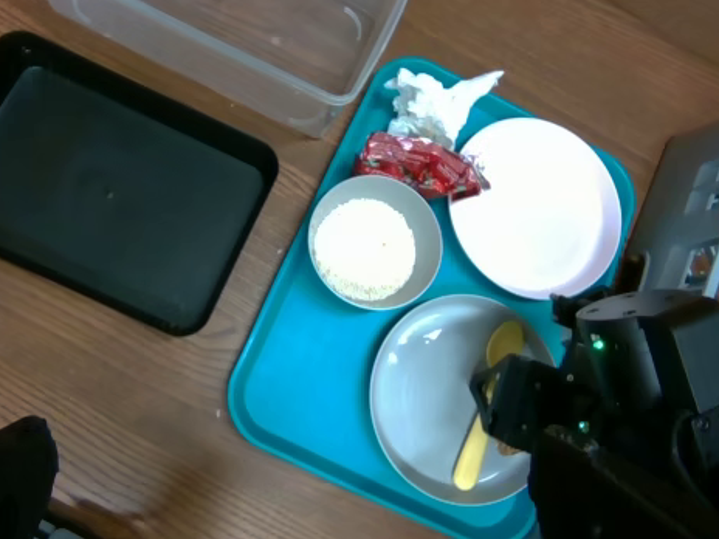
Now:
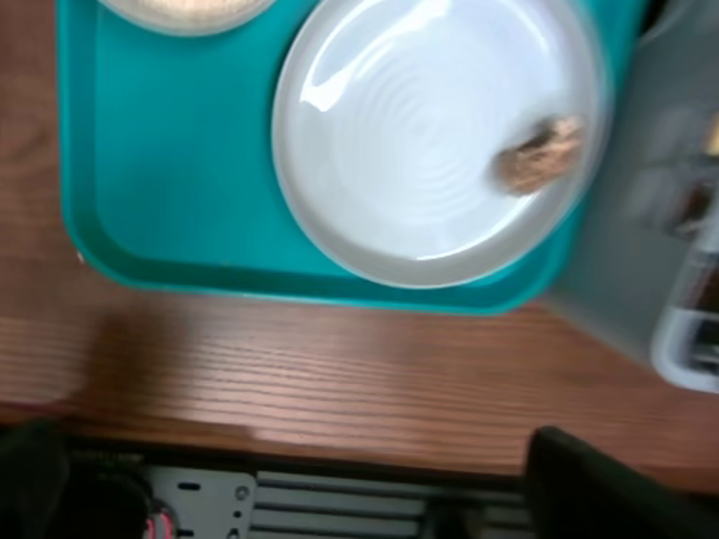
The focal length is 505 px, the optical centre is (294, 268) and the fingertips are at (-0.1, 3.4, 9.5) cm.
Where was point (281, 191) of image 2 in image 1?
[370, 410]
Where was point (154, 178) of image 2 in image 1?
[289, 377]
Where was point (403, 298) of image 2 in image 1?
[425, 513]
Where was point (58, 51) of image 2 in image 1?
[271, 290]
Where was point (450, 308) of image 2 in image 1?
[453, 533]
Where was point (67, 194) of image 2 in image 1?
[237, 370]
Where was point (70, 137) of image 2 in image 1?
[255, 336]
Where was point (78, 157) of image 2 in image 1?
[253, 349]
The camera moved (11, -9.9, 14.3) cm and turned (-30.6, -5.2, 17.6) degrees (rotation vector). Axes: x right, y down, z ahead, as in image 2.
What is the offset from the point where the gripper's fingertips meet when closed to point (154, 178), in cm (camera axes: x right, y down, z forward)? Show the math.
Same point in image 1: (289, 377)
Lens distortion: small
With the camera's turn undone = (289, 377) rotated by (30.6, 5.2, -17.6) degrees = (327, 93)
Disparity in x = 327 - 154 = 173 px
Pixels from centre = 327 - 294 = 33 px
Depth = (focal length × move right - pixels from centre × move ahead) / disparity = (505 × 11 - 33 × 14.3) / 173 = (5555 - 471.9) / 173 = 5083.1 / 173 = 29.4 cm
Right of the camera = (x - centre x) × depth / focal length = (154 - 294) × 29.4 / 505 = -8.2 cm
Down from the camera = (y - centre y) × depth / focal length = (178 - 268) × 29.4 / 505 = -5.2 cm
Offset = (right, down, depth) - fingertips = (-8.2, -5.2, 29.4) - (-0.1, 3.4, 9.5) = (-8.1, -8.6, 19.9) cm
Would closing now pinch that exact spot? no
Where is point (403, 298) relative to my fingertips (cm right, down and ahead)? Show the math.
Same point in image 1: (425, 513)
Lens distortion: small
With the camera's turn undone = (425, 513) rotated by (30.6, 5.2, -17.6) degrees = (488, 179)
Disparity in y = 179 - 298 = -119 px
Pixels from centre = 179 - 268 = -89 px
Depth = (focal length × move down - pixels from centre × move ahead) / disparity = (505 × (-9.9) - (-89) × 14.3) / (-119) = (-4999.5 - (-1272.7)) / (-119) = -3726.8 / (-119) = 31.3 cm
Right of the camera = (x - centre x) × depth / focal length = (403 - 294) × 31.3 / 505 = 6.8 cm
Down from the camera = (y - centre y) × depth / focal length = (298 - 268) × 31.3 / 505 = 1.9 cm
Offset = (right, down, depth) - fingertips = (6.8, 1.9, 31.3) - (-0.1, 3.4, 9.5) = (6.9, -1.5, 21.8) cm
Would closing now pinch that exact spot? no
